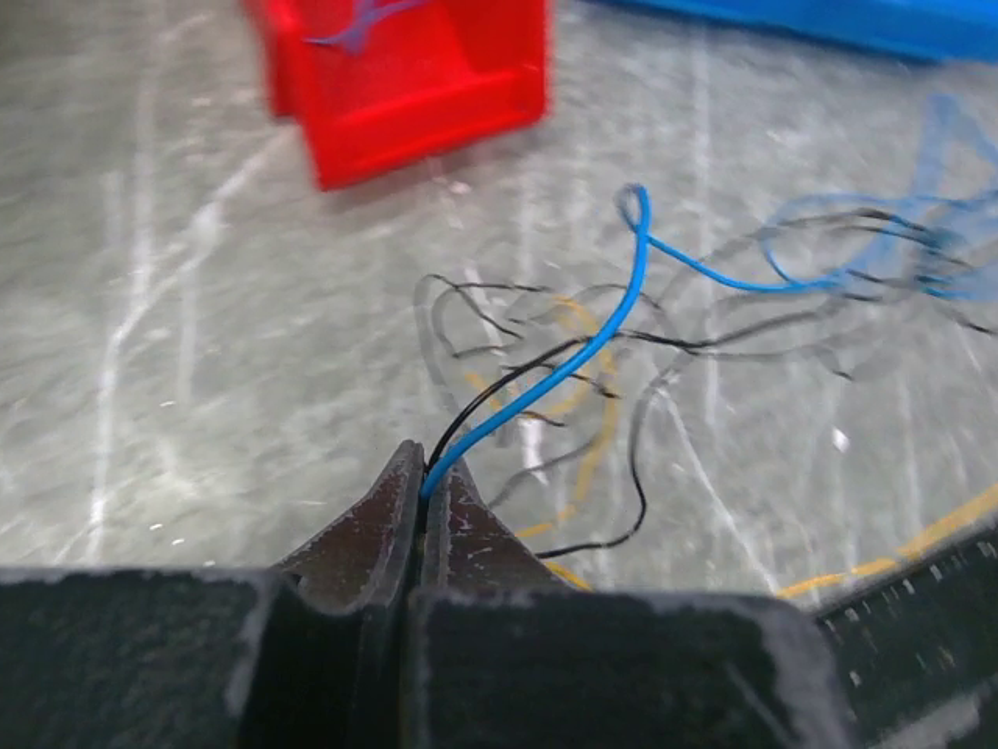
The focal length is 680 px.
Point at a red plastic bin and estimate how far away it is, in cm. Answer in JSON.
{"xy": [417, 108], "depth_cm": 29.1}
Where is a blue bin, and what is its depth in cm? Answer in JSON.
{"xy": [920, 35], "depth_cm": 39.6}
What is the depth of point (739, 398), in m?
0.353
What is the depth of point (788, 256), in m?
0.381
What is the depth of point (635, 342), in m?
0.344
